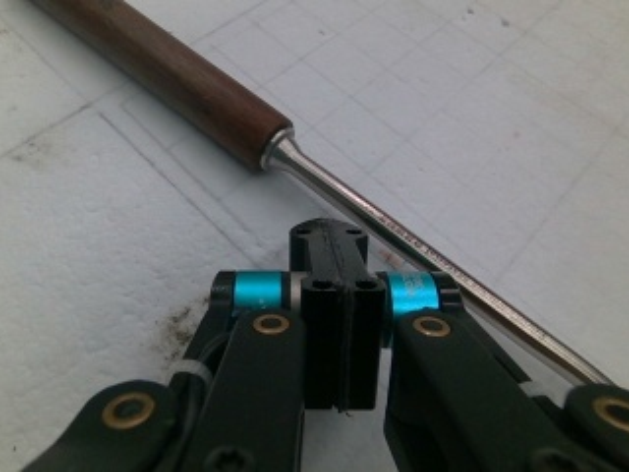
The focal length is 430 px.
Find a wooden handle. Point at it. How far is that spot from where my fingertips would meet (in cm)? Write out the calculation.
Where the fingertips would meet: pixel (319, 264), depth ≈ 11.4 cm
Wooden handle: pixel (240, 122), depth ≈ 11.9 cm
Forward = object depth − fingertip depth = 11.9 − 11.4 = 0.5 cm
Right of the fingertips ≈ -2.1 cm
Down from the fingertips ≈ -3.9 cm
Total distance = √(forward² + right² + down²) = √(0.5² + (-2.1)² + (-3.9)²) = 4.5 cm
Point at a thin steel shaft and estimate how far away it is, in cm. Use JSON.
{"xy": [284, 158], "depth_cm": 12.1}
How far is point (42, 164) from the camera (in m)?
0.122
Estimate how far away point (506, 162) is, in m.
0.136
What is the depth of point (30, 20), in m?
0.147
